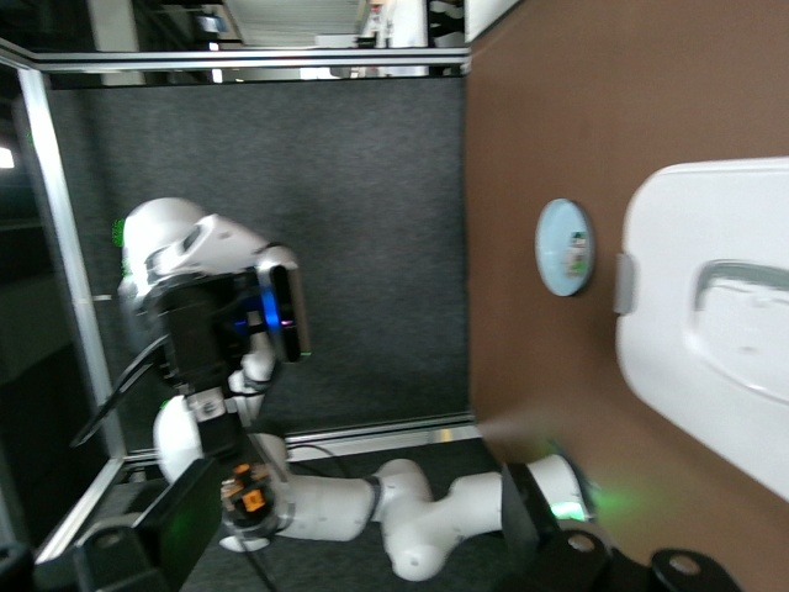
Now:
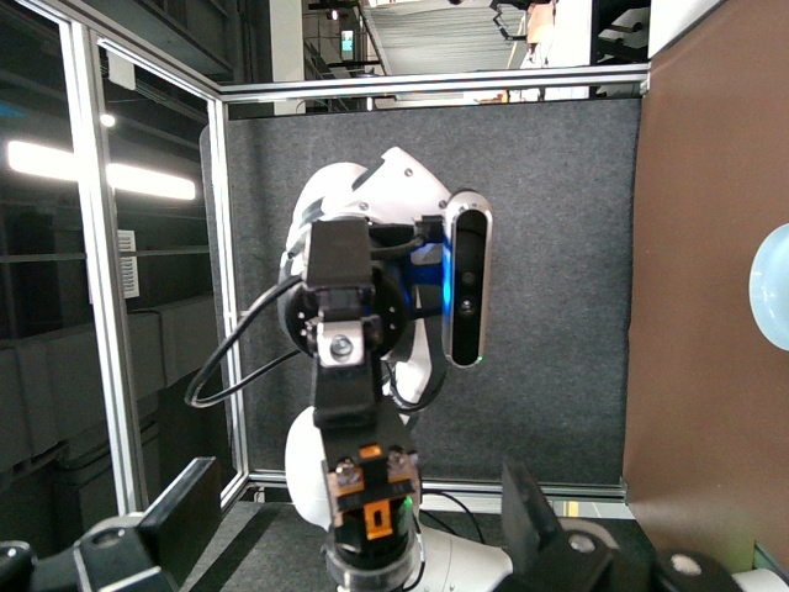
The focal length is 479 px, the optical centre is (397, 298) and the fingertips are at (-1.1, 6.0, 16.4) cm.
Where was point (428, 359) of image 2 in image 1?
[271, 350]
